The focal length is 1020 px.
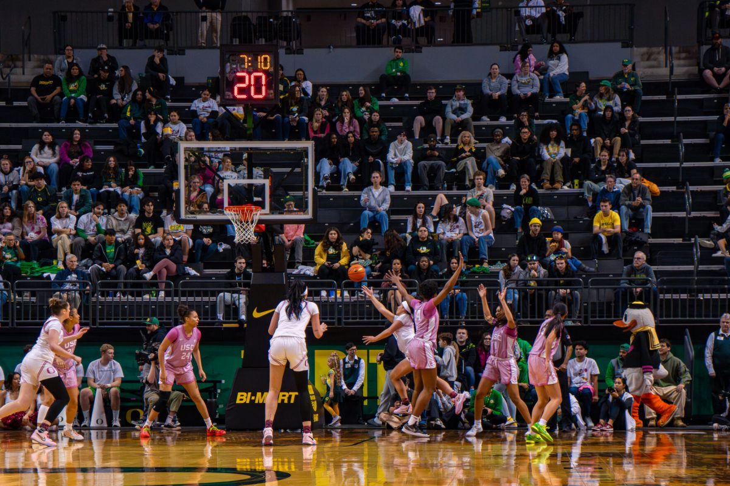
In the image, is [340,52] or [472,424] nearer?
[472,424]

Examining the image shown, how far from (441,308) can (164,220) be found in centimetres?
704

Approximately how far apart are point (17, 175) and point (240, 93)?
36.2 feet

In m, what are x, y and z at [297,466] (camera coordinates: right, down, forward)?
(-0.72, 2.41, 10.99)

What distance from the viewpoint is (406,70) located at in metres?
27.9

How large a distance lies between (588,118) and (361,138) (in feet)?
18.7

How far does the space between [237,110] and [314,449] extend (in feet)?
50.0

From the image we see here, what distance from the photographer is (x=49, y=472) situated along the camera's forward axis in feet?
35.0

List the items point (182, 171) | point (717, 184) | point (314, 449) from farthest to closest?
1. point (717, 184)
2. point (182, 171)
3. point (314, 449)

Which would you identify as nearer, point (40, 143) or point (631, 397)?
point (631, 397)

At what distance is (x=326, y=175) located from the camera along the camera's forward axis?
24703mm

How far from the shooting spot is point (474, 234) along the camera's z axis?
21.8 m

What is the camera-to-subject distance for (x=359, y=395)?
19031 mm

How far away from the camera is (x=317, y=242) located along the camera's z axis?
23188mm

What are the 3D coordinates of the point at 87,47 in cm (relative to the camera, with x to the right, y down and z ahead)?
(-809, -573, 2983)

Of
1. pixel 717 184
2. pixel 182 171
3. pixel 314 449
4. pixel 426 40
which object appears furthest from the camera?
pixel 426 40

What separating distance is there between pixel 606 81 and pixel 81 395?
15.1 metres

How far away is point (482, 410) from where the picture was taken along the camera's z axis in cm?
1555

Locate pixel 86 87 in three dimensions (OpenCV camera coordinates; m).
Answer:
(-7.49, -4.19, 27.45)

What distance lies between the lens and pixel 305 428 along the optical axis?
44.4 feet

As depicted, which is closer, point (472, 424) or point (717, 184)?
point (472, 424)

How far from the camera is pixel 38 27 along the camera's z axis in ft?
104

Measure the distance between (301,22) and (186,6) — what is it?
3.72m
